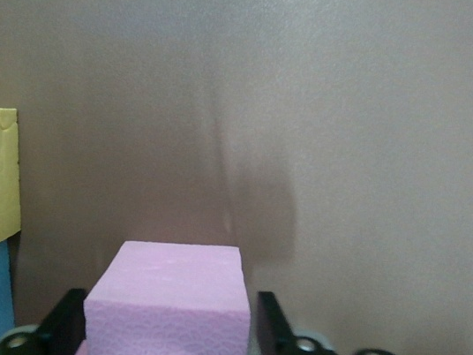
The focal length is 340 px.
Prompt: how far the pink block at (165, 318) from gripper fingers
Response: 4.8 cm

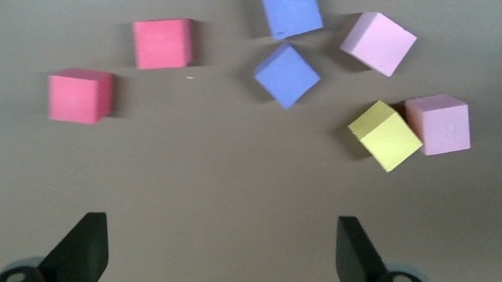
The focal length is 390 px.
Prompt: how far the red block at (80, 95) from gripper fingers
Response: 39.9 cm

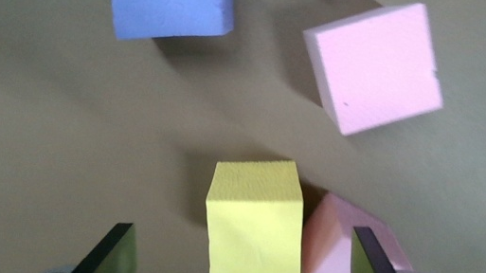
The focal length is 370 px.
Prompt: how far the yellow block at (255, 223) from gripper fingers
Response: 6.4 cm

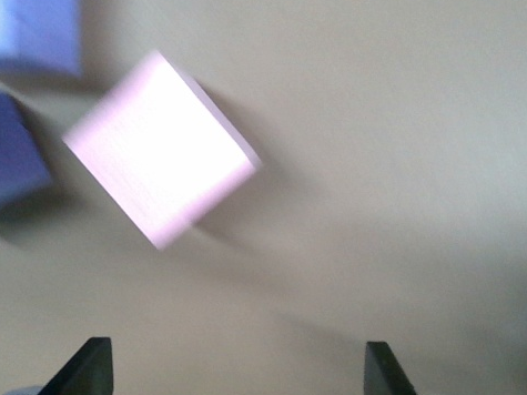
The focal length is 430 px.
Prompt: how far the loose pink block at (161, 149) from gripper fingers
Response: 9.6 cm

